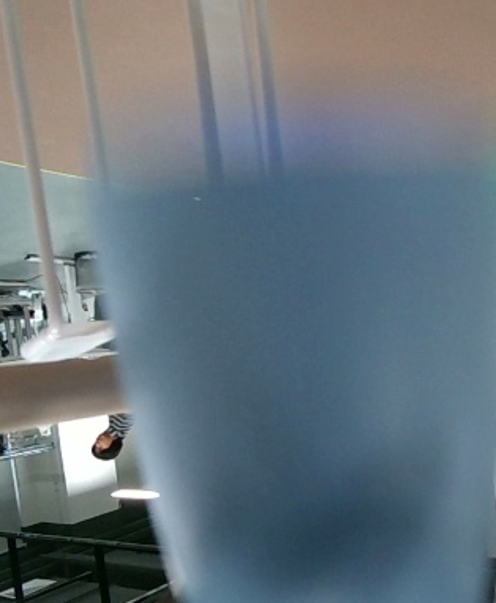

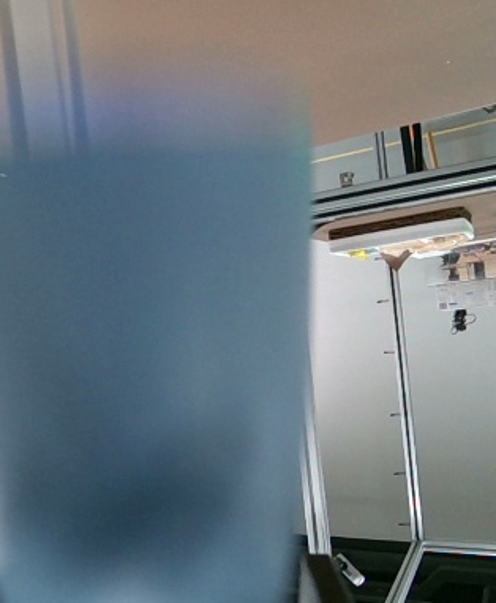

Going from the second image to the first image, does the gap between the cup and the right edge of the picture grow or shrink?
shrink
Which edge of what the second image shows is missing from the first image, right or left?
right
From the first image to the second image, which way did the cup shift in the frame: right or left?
left
